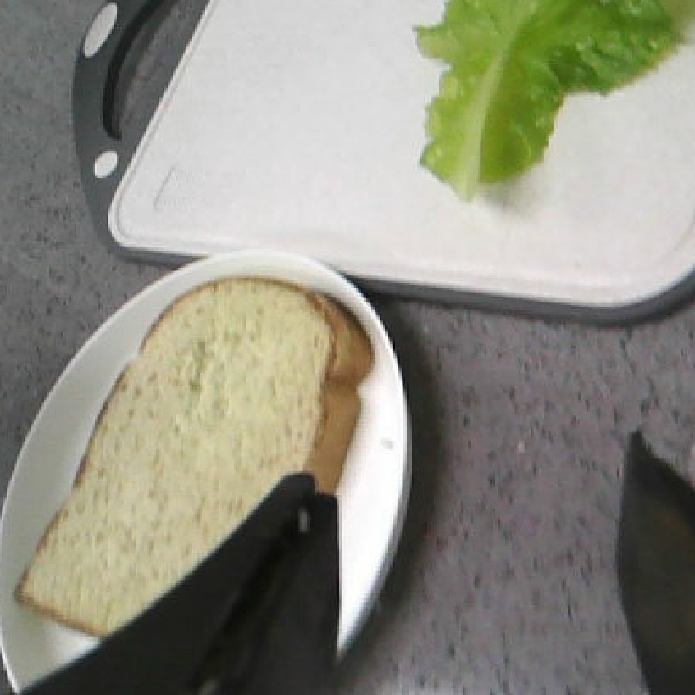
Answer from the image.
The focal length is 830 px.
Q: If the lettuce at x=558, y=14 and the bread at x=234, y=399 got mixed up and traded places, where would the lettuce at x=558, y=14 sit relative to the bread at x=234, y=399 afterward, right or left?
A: left
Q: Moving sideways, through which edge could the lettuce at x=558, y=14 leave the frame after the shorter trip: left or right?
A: right
